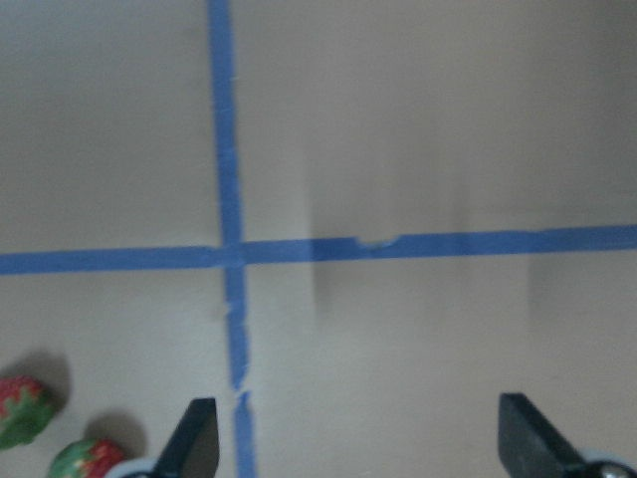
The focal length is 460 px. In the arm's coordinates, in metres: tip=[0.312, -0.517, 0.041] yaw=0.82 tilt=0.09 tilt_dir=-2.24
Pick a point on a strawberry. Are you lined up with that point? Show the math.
Strawberry: pixel (25, 400)
Where the gripper would land: (357, 360)
Error right in the picture ~ -0.147 m
Error up in the picture ~ -0.015 m
Picture right, in the arm's axes = (cos(yaw), sin(yaw)) = (cos(0.82), sin(0.82)) = (0.682, 0.731)
Picture up, in the arm's axes = (-sin(yaw), cos(yaw)) = (-0.731, 0.682)
Move = error right * picture right + error up * picture up = -0.147 * (0.682, 0.731) + (-0.015) * (-0.731, 0.682) = (-0.089, -0.118) m
Goal = tip + move = (0.312, -0.517) + (-0.089, -0.118) = (0.223, -0.635) m
Distance to move = sqrt((-0.089)**2 + (-0.118)**2) = 0.148 m
Lined up (within 0.02 m)? 0.148 >= 0.02, so no
